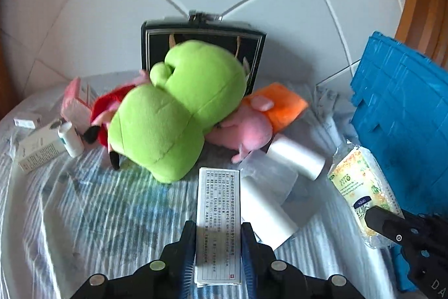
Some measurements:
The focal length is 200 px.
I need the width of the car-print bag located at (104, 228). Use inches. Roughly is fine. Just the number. car-print bag not visible
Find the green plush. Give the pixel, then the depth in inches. (177, 109), 9 inches
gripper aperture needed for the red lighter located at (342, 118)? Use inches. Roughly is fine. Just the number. not in frame
